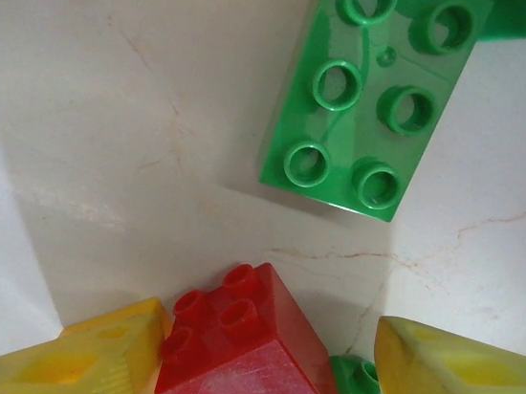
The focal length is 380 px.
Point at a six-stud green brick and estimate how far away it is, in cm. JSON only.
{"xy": [373, 103], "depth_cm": 7.4}
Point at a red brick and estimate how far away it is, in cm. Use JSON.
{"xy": [239, 353], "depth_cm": 8.0}
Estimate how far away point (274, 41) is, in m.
0.09
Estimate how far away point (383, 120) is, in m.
0.07
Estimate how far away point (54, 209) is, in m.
0.10
